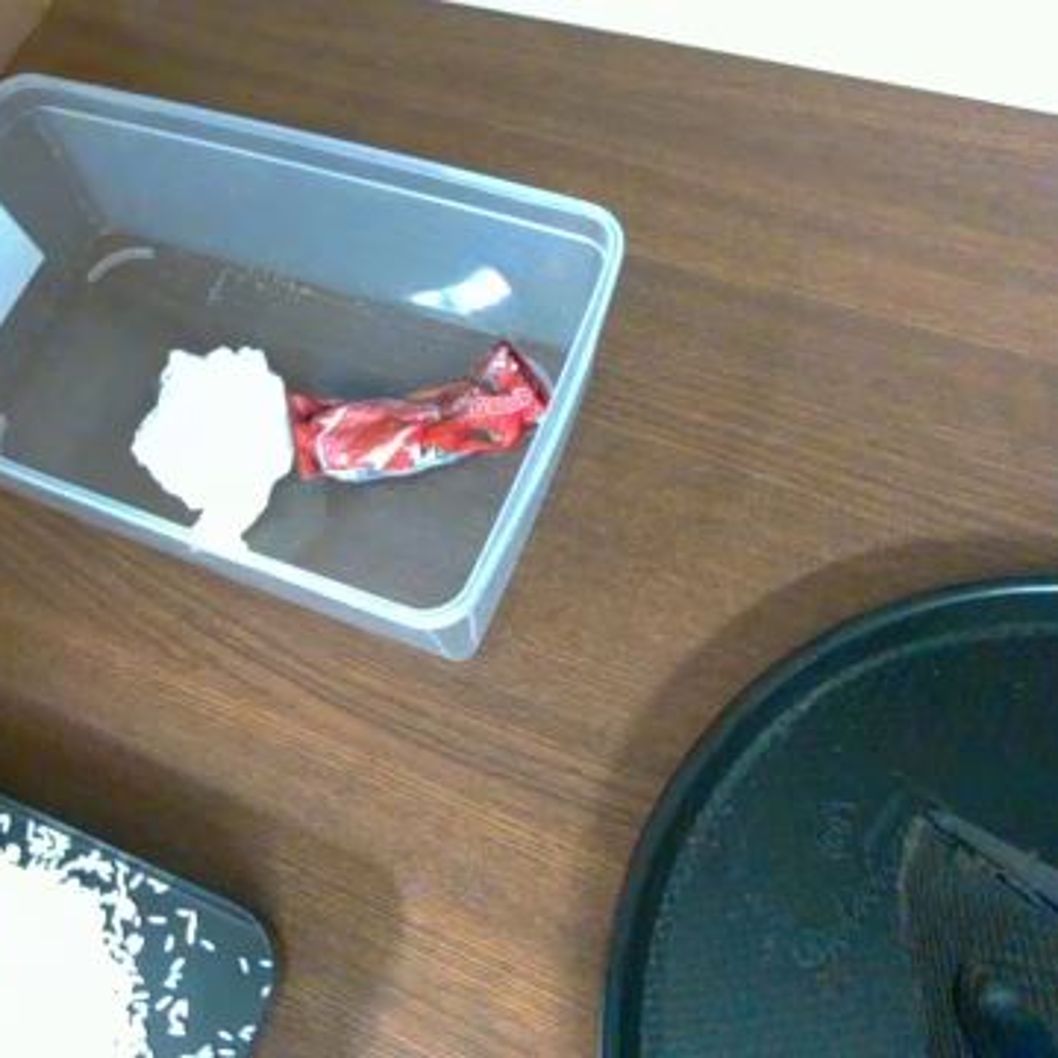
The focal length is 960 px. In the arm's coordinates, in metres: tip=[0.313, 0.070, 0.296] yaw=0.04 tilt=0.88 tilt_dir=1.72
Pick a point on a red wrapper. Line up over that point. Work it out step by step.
Red wrapper: pixel (365, 439)
Going straight down, the gripper lands at: (545, 929)
Gap right in the picture: about -0.072 m
Gap up in the picture: about 0.205 m
Picture right, in the arm's axes = (cos(yaw), sin(yaw)) = (cos(0.04), sin(0.04)) = (0.999, 0.040)
Picture up, in the arm's axes = (-sin(yaw), cos(yaw)) = (-0.040, 0.999)
Move = gap right * picture right + gap up * picture up = -0.072 * (0.999, 0.040) + 0.205 * (-0.040, 0.999) = (-0.080, 0.202) m
New position = tip + move = (0.313, 0.070) + (-0.080, 0.202) = (0.233, 0.272) m
Distance to move = sqrt((-0.080)^2 + 0.202^2) = 0.217 m
Lined up before the move (within 0.02 m)? 0.217 >= 0.02, so no
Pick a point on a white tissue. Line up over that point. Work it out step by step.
White tissue: pixel (216, 451)
Going straight down, the gripper lands at: (545, 929)
Gap right in the picture: about -0.143 m
Gap up in the picture: about 0.204 m
Picture right, in the arm's axes = (cos(yaw), sin(yaw)) = (cos(0.04), sin(0.04)) = (0.999, 0.040)
Picture up, in the arm's axes = (-sin(yaw), cos(yaw)) = (-0.040, 0.999)
Move = gap right * picture right + gap up * picture up = -0.143 * (0.999, 0.040) + 0.204 * (-0.040, 0.999) = (-0.151, 0.198) m
New position = tip + move = (0.313, 0.070) + (-0.151, 0.198) = (0.162, 0.268) m
Distance to move = sqrt((-0.151)^2 + 0.198^2) = 0.249 m
Lined up before the move (within 0.02 m)? 0.249 >= 0.02, so no
